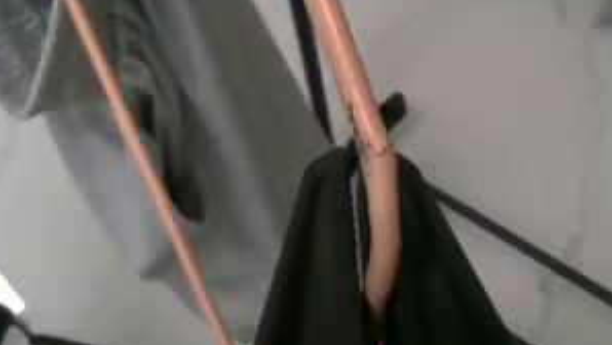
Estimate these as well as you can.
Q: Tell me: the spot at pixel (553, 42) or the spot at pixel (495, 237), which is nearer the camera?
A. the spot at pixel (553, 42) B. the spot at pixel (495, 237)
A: B. the spot at pixel (495, 237)
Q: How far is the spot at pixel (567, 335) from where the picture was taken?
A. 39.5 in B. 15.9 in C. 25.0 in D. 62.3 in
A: A. 39.5 in
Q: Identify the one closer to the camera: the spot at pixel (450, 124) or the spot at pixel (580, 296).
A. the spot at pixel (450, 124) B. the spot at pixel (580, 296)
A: B. the spot at pixel (580, 296)
